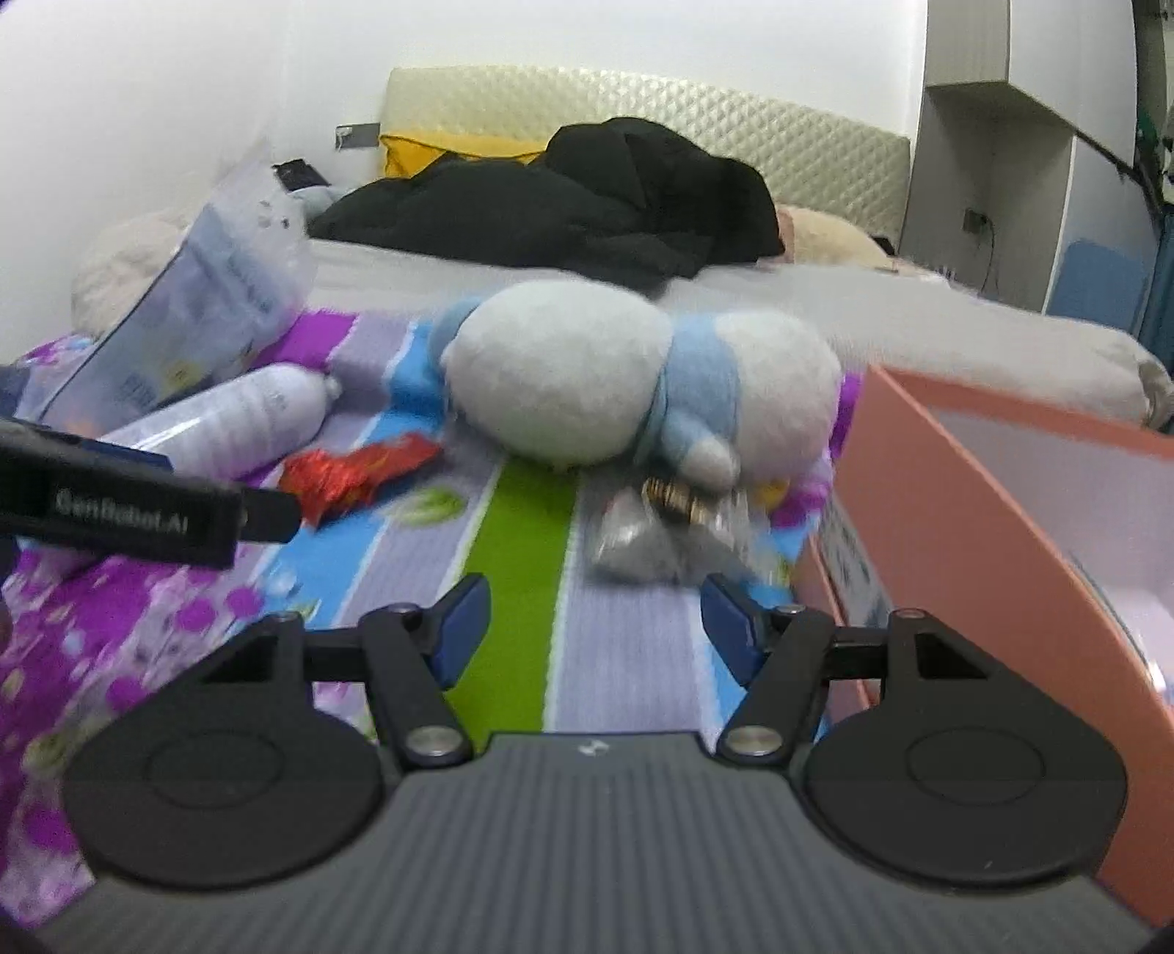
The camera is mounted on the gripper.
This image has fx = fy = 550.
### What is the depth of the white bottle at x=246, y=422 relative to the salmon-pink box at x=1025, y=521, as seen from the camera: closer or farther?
Farther.

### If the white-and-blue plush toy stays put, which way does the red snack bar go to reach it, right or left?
Right.

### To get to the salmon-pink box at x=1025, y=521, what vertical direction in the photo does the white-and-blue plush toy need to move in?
Down.

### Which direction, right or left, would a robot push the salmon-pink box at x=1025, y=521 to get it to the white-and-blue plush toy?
Left.

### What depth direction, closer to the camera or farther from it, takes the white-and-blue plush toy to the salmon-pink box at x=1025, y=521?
Closer.

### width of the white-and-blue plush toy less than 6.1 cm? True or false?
False.

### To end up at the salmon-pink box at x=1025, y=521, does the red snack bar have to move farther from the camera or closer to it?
Closer.

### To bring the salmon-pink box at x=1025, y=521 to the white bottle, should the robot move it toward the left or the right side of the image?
Left.

